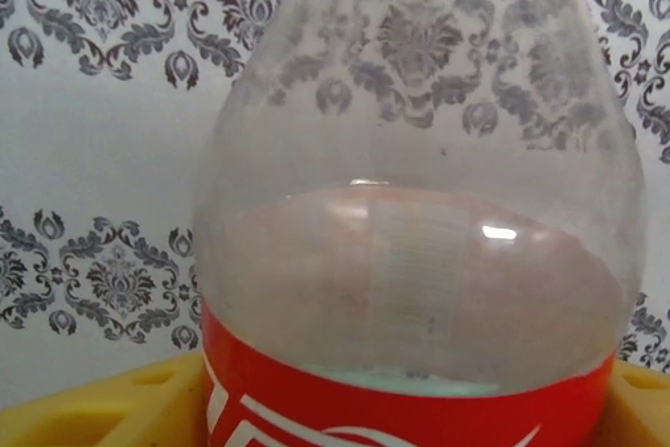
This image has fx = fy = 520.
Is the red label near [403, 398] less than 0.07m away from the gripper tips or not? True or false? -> true
